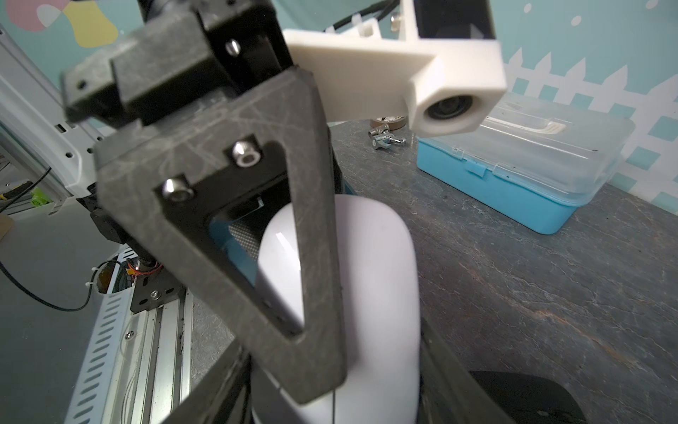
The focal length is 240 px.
- Say the depth of the spot at (225, 299). (in cm) Answer in JSON.
- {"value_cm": 6.4}
- depth of the spot at (249, 46)
(in cm) Answer in JSON.
- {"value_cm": 6.7}
- What distance is the spot at (563, 191) from the camera at in cm? Answer in JSON.
- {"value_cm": 30.6}
- In terms of distance from the camera, by what margin does the spot at (112, 330) exceed the spot at (365, 344) in cm? Answer in JSON.
- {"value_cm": 24.7}
- Give me the range from the camera to the spot at (146, 76). (in cm) Answer in JSON.
- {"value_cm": 6.1}
- What's the straight distance from the spot at (563, 191) over to the spot at (519, 292) in cm? Answer in JSON.
- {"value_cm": 13.4}
- Give the depth of the spot at (519, 292) relative to the camera. (in cm) Answer in JSON.
- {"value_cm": 30.2}
